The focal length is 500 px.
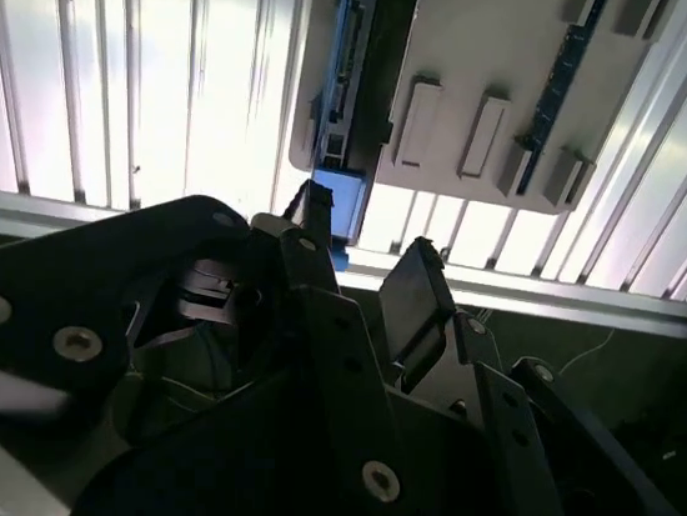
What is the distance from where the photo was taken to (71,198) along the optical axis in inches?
14.17

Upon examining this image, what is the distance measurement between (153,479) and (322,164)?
0.481ft

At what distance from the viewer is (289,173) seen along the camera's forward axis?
0.357 m

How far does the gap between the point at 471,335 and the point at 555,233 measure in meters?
0.303

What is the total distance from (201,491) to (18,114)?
1.177 feet

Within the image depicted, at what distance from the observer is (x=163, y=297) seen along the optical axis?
0.334 feet

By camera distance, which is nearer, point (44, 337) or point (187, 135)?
point (44, 337)

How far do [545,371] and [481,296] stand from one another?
11.82 inches

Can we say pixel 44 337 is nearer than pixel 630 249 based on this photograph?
Yes

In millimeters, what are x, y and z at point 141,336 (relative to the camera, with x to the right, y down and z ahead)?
(-41, 16, 98)

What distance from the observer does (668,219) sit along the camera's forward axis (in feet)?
1.260

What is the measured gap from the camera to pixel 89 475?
62 millimetres

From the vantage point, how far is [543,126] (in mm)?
317

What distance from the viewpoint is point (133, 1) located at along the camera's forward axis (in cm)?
29.7

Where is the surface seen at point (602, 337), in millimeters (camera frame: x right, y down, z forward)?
(815, 251, 1559)

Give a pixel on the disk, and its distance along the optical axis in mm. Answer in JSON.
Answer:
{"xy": [341, 104], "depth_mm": 181}

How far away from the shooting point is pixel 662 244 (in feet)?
1.298

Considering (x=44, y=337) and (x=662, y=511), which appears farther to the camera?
(x=662, y=511)
